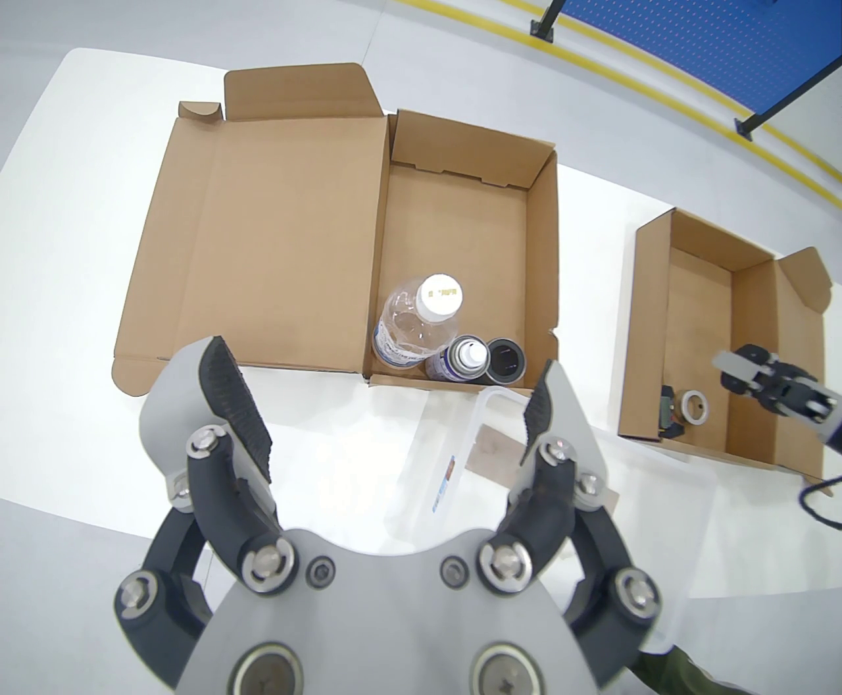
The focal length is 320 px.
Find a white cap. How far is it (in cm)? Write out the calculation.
Position in the image: (437, 300)
Opposite edges: (439, 274), (439, 322)
Span in the image = 322 - 274 = 48 px
Actual span: about 3.4 cm
Distance from the camera = focal length * actual span / span in the image = 320 * 3.4 / 48 = 22.7 cm
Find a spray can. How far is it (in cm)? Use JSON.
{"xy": [463, 360], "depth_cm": 29.5}
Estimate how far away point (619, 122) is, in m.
1.590
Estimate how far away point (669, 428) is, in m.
0.427
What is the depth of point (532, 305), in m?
0.418
